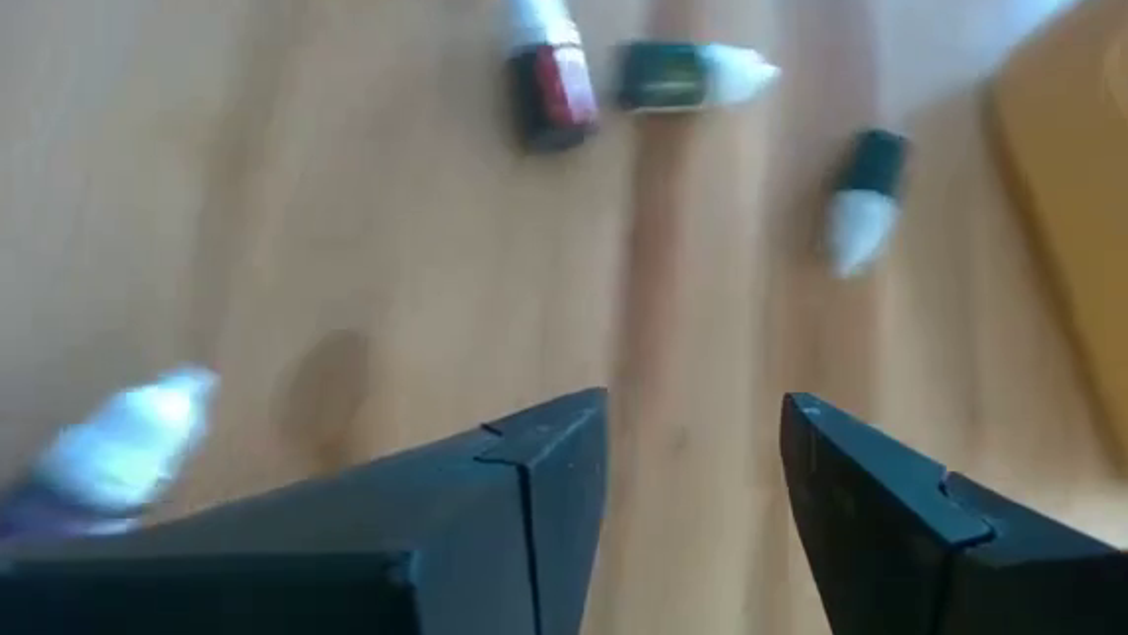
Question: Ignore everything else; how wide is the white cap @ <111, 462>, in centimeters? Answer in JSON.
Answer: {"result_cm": 1.9}

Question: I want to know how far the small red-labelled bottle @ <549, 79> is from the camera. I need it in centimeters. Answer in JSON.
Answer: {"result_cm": 16.2}

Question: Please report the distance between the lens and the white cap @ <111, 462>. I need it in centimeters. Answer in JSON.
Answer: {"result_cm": 11.4}

